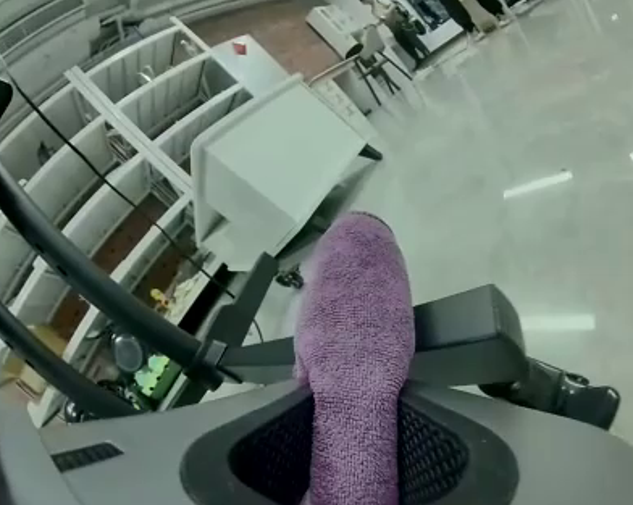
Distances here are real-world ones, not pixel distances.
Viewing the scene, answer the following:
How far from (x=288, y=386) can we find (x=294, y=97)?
869 millimetres

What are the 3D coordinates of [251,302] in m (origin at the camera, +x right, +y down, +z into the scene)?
(-0.135, 0.102, 0.498)

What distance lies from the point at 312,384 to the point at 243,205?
27.47 inches

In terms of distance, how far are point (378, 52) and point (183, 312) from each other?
3295mm

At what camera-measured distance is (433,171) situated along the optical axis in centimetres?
46.3

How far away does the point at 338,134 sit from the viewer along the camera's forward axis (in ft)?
2.540

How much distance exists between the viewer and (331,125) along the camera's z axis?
775 mm

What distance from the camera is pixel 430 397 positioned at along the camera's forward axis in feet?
0.241

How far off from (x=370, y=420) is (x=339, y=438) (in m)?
0.013

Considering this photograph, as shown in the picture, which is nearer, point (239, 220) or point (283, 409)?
point (283, 409)

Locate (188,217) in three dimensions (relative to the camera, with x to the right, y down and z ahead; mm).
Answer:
(-1087, -298, 1995)

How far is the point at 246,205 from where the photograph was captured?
0.712m

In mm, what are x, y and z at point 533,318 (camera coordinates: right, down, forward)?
(174, 55, 147)

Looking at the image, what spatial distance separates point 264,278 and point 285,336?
0.452 ft

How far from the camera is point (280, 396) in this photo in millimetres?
81

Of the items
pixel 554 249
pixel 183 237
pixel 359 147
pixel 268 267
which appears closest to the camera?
pixel 554 249

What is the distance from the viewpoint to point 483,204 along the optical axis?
0.284 m

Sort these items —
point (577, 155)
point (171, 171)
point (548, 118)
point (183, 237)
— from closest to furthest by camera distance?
point (577, 155)
point (548, 118)
point (171, 171)
point (183, 237)

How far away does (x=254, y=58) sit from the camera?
198.6cm

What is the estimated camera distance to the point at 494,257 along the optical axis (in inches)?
8.56

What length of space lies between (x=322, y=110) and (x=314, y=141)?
151mm

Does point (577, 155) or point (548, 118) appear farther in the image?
point (548, 118)

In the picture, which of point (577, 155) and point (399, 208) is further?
point (399, 208)
